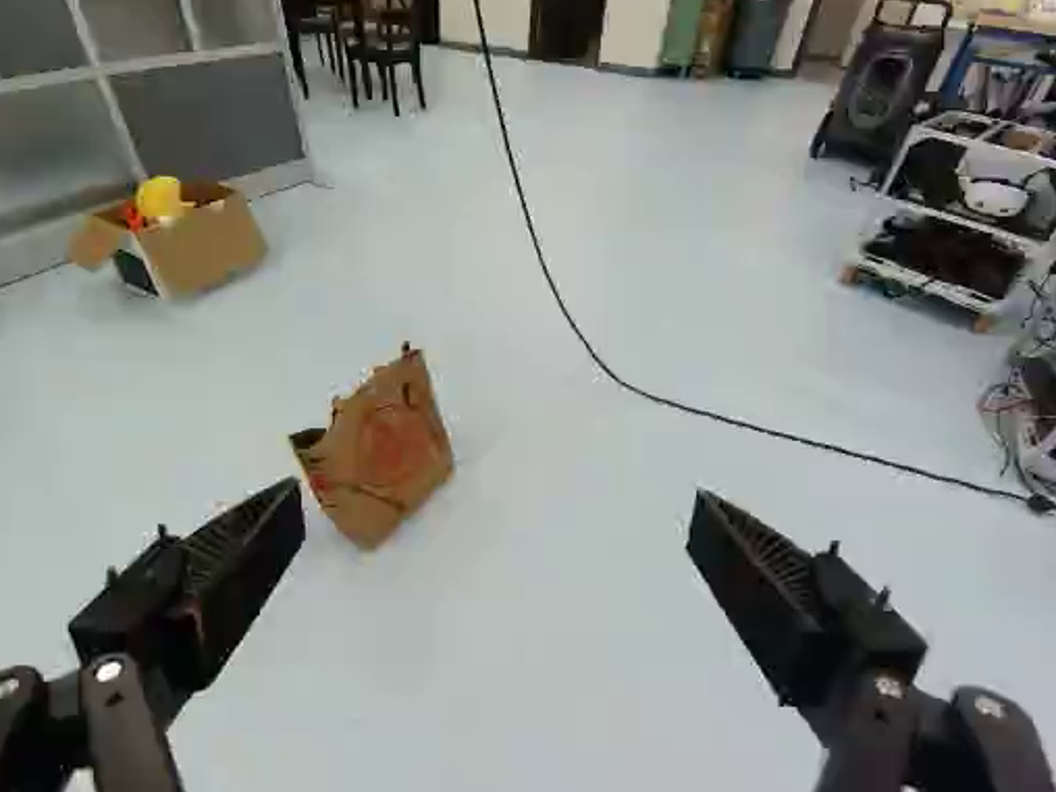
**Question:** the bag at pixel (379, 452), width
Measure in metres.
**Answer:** 0.35

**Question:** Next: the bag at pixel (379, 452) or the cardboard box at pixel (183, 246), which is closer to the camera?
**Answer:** bag

